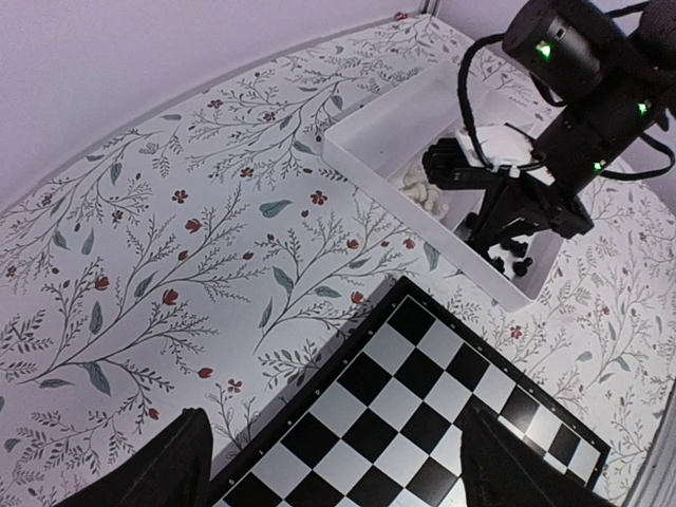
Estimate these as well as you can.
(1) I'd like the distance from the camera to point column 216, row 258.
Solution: 31.4 cm
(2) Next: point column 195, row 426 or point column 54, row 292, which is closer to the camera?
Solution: point column 195, row 426
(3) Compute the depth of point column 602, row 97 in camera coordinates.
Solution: 18.8 cm
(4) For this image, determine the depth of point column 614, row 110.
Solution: 18.5 cm
